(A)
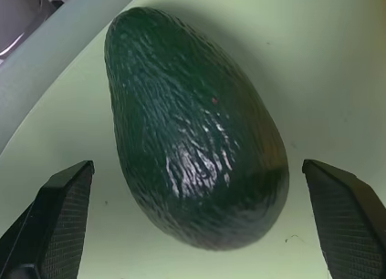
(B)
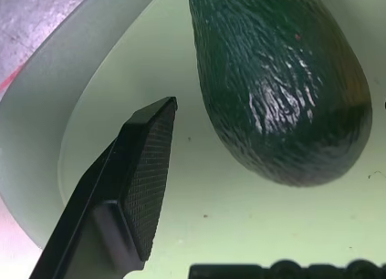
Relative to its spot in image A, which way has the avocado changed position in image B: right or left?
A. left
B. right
B
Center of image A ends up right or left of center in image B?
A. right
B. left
A
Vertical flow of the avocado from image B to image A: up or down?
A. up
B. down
B
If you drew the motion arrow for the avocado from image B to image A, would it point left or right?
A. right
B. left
B
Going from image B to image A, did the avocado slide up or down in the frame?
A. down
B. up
A
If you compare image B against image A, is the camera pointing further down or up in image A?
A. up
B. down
A
